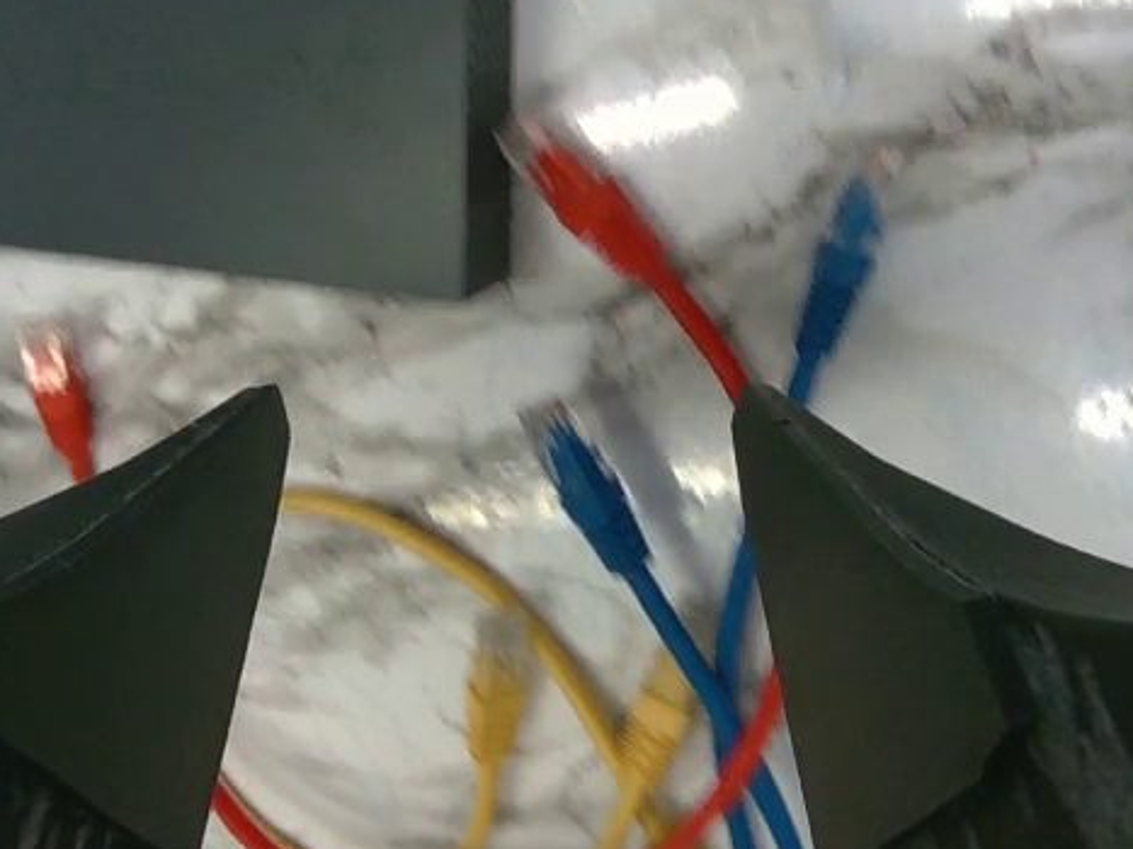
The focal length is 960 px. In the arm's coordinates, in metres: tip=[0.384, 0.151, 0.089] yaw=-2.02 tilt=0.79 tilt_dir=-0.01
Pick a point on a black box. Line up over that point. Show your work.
Black box: pixel (224, 57)
Where the gripper would land: (645, 321)
Error right in the image ≈ -0.089 m
Error up in the image ≈ 0.059 m
Image right, in the arm's axes = (cos(yaw), sin(yaw)) = (cos(-2.02), sin(-2.02)) = (-0.434, -0.901)
Image up, in the arm's axes = (-sin(yaw), cos(yaw)) = (0.901, -0.434)
Move = error right × image right + error up × image up = -0.089 × (-0.434, -0.901) + 0.059 × (0.901, -0.434) = (0.092, 0.055) m
Target = tip + move = (0.384, 0.151) + (0.092, 0.055) = (0.476, 0.206) m
Distance to move = √(0.092² + 0.055²) = 0.107 m
Lined up to begin with (within 0.02 m)? 0.107 ≥ 0.02, so no
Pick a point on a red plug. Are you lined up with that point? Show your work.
Red plug: pixel (57, 379)
Where the gripper would land: (645, 321)
Error right in the image ≈ -0.182 m
Error up in the image ≈ -0.031 m
Image right, in the arm's axes = (cos(yaw), sin(yaw)) = (cos(-2.02), sin(-2.02)) = (-0.434, -0.901)
Image up, in the arm's axes = (-sin(yaw), cos(yaw)) = (0.901, -0.434)
Move = error right × image right + error up × image up = -0.182 × (-0.434, -0.901) + (-0.031) × (0.901, -0.434) = (0.051, 0.177) m
Target = tip + move = (0.384, 0.151) + (0.051, 0.177) = (0.435, 0.328) m
Distance to move = √(0.051² + 0.177²) = 0.184 m
Lined up (within 0.02 m)? 0.184 ≥ 0.02, so no
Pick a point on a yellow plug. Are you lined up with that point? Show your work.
Yellow plug: pixel (503, 668)
Where the gripper would land: (645, 321)
Error right in the image ≈ -0.036 m
Error up in the image ≈ -0.093 m
Image right, in the arm's axes = (cos(yaw), sin(yaw)) = (cos(-2.02), sin(-2.02)) = (-0.434, -0.901)
Image up, in the arm's axes = (-sin(yaw), cos(yaw)) = (0.901, -0.434)
Move = error right × image right + error up × image up = -0.036 × (-0.434, -0.901) + (-0.093) × (0.901, -0.434) = (-0.068, 0.073) m
Target = tip + move = (0.384, 0.151) + (-0.068, 0.073) = (0.316, 0.224) m
Distance to move = √((-0.068)² + 0.073²) = 0.100 m
Lined up (within 0.02 m)? 0.100 ≥ 0.02, so no
